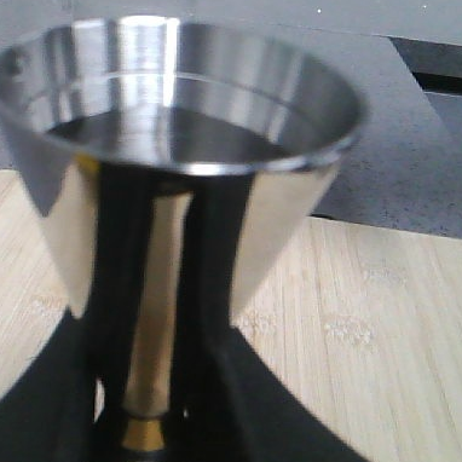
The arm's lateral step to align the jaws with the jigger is 0.5 cm to the right.
